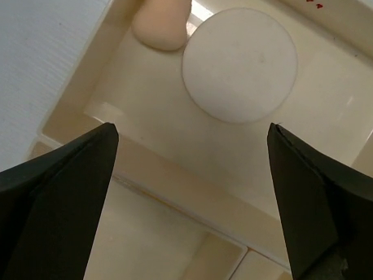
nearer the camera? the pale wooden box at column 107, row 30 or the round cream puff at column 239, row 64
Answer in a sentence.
Between the round cream puff at column 239, row 64 and the pale wooden box at column 107, row 30, the nearer to the camera turns out to be the pale wooden box.
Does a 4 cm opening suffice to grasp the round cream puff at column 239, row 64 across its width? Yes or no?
No
